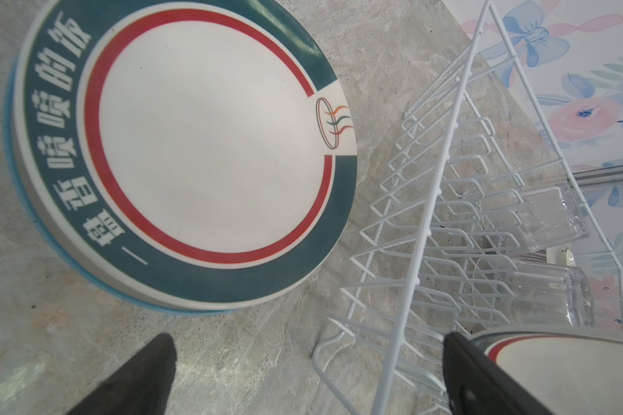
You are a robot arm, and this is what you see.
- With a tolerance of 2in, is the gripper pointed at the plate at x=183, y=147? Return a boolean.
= False
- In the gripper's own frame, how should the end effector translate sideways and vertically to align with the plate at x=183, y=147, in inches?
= left: 3.1, up: 1.2
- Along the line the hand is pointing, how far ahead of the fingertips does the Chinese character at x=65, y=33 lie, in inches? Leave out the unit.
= 3.3
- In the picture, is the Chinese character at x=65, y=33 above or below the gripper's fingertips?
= Above
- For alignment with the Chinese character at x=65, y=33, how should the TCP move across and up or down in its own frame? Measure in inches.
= left: 4.4, up: 3.6
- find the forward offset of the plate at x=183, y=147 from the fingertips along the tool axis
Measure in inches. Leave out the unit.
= 4.4
